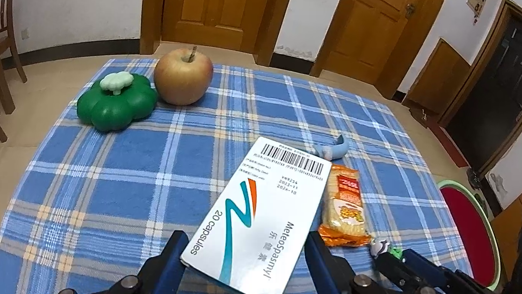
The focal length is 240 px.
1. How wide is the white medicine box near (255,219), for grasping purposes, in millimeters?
47 mm.
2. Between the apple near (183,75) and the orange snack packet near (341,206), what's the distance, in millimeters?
203 mm.
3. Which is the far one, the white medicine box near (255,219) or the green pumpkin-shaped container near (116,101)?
The green pumpkin-shaped container.
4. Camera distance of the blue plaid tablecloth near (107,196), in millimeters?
169 mm.
